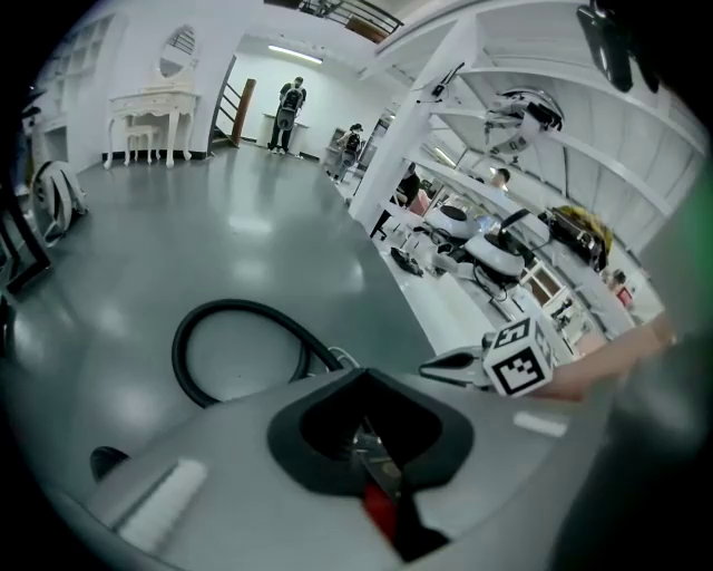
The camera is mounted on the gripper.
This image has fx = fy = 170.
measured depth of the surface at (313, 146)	3574 millimeters
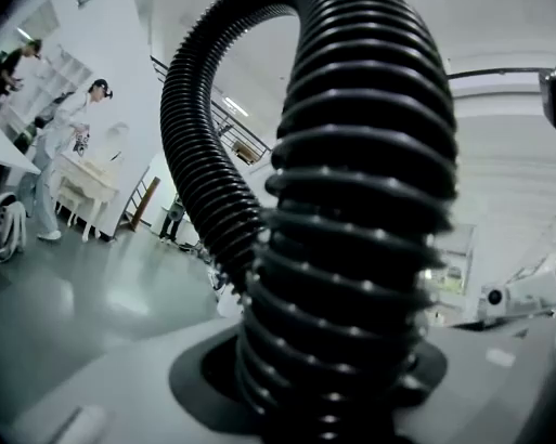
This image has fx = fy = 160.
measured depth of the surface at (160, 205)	4354 millimeters
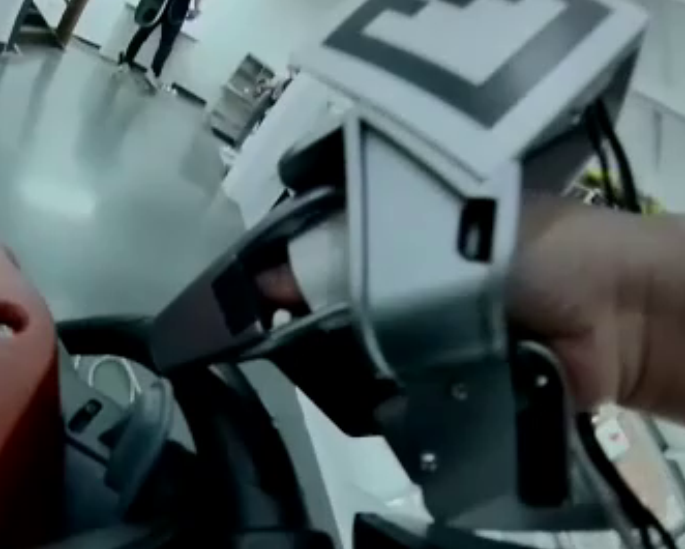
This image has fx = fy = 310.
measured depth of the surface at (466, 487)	91 millimeters
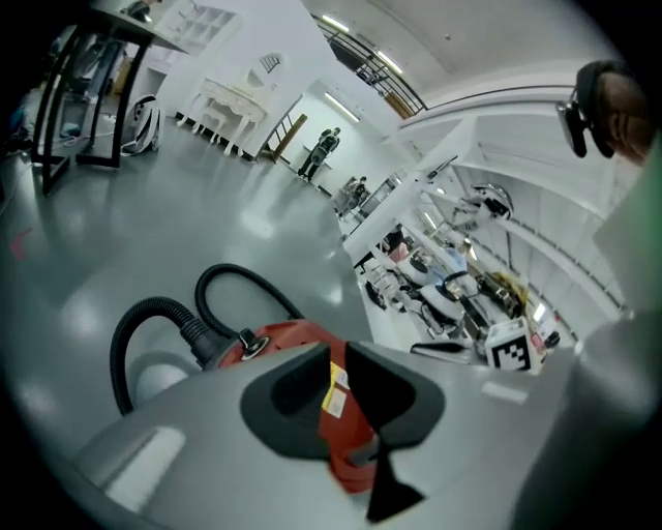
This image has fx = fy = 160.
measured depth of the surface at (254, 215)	1104 millimeters
